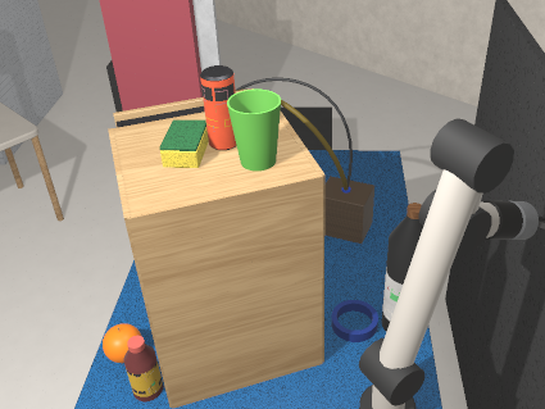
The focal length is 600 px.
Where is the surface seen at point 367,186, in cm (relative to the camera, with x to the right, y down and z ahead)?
(23.5, -4.5, 148.4)

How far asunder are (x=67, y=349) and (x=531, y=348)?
1530 millimetres

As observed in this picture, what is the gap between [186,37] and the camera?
2455mm

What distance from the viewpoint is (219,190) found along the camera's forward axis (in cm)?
92.0

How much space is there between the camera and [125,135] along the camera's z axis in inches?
42.11

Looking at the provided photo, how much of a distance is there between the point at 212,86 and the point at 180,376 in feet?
1.727

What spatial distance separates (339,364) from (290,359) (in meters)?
0.107

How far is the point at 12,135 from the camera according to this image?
2.405 m

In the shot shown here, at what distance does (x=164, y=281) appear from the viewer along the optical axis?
0.962m

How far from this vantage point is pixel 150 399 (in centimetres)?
116.0

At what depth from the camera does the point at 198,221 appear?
2.998ft

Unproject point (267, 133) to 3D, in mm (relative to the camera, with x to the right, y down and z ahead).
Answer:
(-8, -108, 914)

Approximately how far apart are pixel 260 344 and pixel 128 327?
28.7 cm

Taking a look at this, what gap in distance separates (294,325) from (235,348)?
4.54 inches

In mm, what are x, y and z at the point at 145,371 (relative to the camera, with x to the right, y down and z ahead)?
(-232, 304, 1112)

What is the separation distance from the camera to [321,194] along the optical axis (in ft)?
3.139

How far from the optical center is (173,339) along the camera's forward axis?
3.417ft

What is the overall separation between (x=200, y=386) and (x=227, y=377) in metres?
0.052
